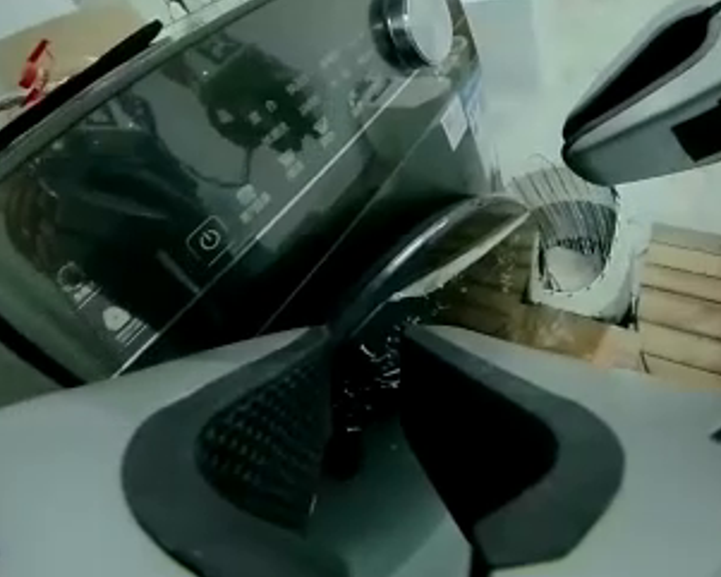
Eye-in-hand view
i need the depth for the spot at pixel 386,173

about 24.0 centimeters

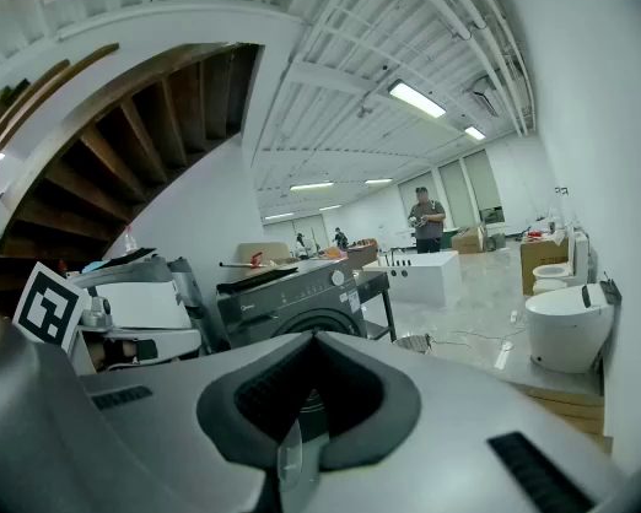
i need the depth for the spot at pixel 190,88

about 95.7 centimeters

